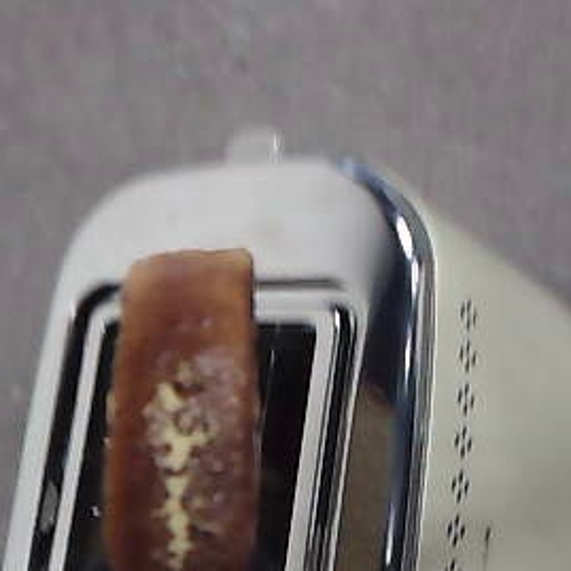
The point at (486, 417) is 13.0 cm above the work surface.
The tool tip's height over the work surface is 32.4 cm.
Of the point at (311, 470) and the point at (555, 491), the point at (555, 491) is lower.
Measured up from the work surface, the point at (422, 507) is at 17.0 cm.
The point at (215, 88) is 0.0 cm above the work surface.
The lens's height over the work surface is 43.1 cm.
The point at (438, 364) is 16.7 cm above the work surface.
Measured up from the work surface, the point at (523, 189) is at 0.0 cm.
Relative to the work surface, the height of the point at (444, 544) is 15.3 cm.
